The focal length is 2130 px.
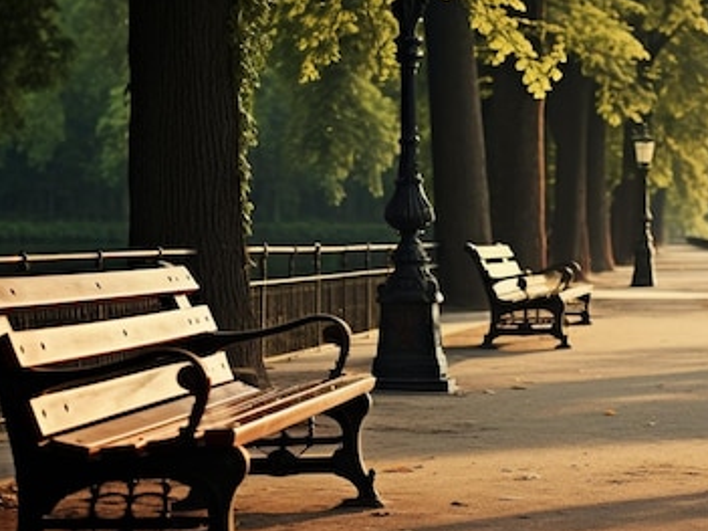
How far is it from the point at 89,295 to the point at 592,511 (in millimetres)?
2914

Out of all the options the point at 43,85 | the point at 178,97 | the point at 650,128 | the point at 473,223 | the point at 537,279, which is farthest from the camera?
the point at 650,128

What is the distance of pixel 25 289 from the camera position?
28.5 ft

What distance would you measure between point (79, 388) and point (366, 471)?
2530 mm

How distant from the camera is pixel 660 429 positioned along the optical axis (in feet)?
49.4

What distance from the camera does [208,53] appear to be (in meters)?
15.9

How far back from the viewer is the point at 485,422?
15428mm

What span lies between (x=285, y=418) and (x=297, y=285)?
1528cm

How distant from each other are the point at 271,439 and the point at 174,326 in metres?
1.29

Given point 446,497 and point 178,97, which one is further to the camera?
point 178,97

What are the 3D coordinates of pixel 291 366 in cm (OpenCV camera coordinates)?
(-61, 98, 2073)

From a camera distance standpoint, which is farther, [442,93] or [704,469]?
[442,93]

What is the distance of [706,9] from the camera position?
50.5m

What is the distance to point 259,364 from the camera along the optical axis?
16.7 metres

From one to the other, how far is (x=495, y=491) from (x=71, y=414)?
11.3 feet

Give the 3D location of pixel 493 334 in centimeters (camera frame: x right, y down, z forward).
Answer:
(158, 78, 2410)

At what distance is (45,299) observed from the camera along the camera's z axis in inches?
350

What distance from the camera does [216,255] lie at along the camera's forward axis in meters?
16.2

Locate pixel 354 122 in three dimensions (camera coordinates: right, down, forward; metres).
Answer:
(0.00, -3.33, 49.46)

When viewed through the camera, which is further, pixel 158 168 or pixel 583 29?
pixel 583 29

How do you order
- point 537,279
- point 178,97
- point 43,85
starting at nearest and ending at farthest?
point 178,97
point 43,85
point 537,279

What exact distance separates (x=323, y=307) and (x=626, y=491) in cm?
1442

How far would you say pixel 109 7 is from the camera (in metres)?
50.5
